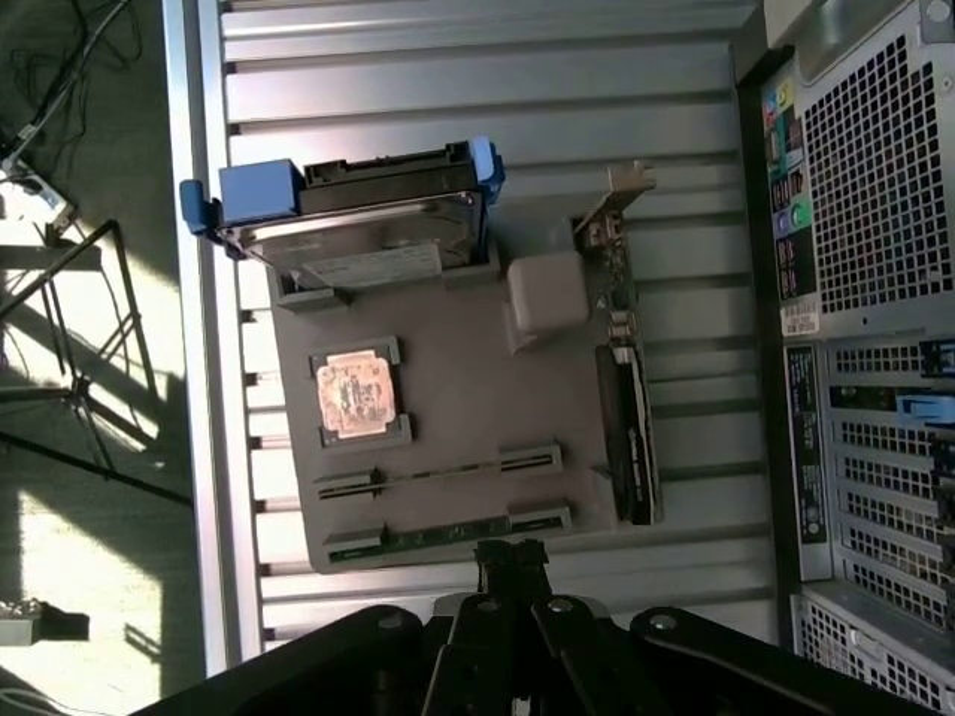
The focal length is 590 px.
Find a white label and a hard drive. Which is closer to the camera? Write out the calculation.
White label: at (366, 266), depth ≈ 28.8 cm
Hard drive: at (360, 206), depth ≈ 21.6 cm
Compare the depths: 21.6 < 28.8
Closer: hard drive
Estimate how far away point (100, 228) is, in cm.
117.9
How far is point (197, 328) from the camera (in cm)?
36.8
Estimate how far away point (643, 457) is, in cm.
28.8
